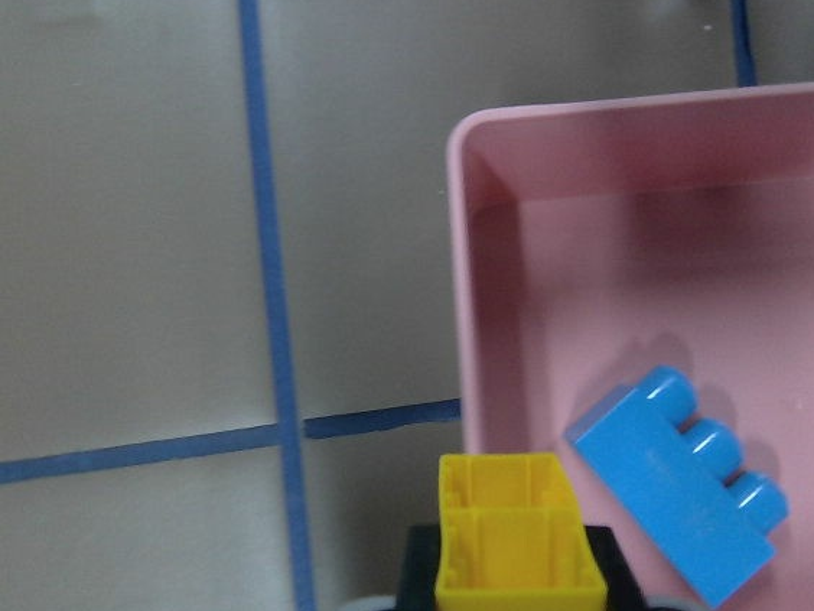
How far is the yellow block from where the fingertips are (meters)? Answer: 0.042
